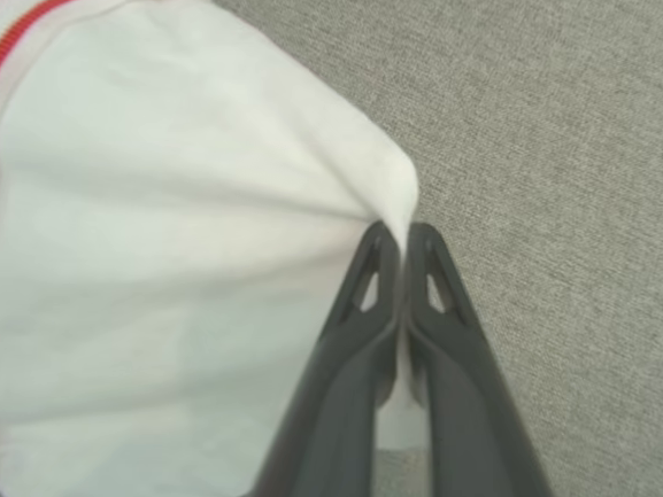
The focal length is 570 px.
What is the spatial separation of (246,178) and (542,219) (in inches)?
3.80

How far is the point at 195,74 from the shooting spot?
0.429ft

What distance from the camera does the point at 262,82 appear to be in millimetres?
127

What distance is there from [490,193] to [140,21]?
110mm

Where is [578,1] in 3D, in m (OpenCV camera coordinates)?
(0.088, -0.087, 0.186)

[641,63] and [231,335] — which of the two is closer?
[231,335]

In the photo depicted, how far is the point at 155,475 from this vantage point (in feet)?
0.508

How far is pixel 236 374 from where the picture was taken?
141mm

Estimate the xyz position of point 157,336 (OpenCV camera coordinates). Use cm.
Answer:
(-4.1, 2.1, 14.3)

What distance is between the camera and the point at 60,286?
0.470ft

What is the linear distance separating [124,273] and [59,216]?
0.82 inches

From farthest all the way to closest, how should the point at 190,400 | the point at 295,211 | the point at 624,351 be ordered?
the point at 624,351, the point at 190,400, the point at 295,211

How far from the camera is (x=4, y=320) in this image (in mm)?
148

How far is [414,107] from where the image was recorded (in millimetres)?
176

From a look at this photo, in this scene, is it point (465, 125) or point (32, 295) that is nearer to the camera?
point (32, 295)

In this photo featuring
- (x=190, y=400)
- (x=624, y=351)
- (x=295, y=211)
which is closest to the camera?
(x=295, y=211)

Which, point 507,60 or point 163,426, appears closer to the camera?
point 163,426

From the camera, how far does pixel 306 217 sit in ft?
0.412

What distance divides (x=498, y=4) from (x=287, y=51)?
0.245 feet

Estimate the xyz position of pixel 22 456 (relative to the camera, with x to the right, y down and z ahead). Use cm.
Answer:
(-7.9, 5.3, 15.8)

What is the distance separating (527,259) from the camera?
17.0 centimetres

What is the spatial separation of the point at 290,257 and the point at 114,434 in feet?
0.224
